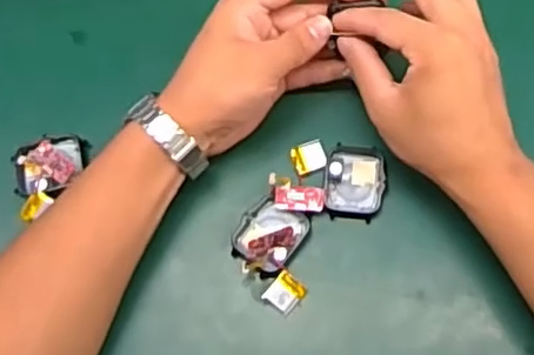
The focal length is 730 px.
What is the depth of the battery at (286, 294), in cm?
44.4
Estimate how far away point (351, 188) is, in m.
0.46
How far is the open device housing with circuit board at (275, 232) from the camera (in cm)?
45.1
